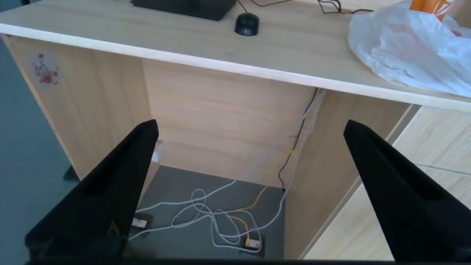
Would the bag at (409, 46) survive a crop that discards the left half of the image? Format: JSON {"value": "yes"}
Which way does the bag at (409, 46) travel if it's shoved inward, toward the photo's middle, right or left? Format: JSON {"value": "left"}
